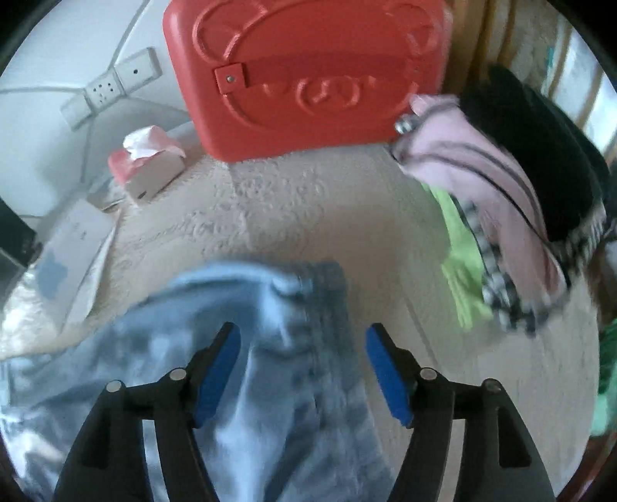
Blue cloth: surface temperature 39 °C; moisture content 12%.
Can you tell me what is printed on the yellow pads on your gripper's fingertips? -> The pads are blue, not yellow.
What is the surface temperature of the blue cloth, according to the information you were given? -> The blue cloth's surface temperature is 39 °C.
Need the closer of the tissue box at column 147, row 166 and the red plastic case at column 309, row 73 to the camera. Answer in a sentence. -> Out of the tissue box at column 147, row 166 and the red plastic case at column 309, row 73, closest to the camera is the red plastic case.
what depth is the spot at column 494, row 234 at
Answer in a sentence. -> Measured from the camera, the spot at column 494, row 234 is 12.8cm away.
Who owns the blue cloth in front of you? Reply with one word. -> Unknown
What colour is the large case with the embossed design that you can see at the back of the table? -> The large case is red.
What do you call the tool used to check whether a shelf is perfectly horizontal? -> A spirit level
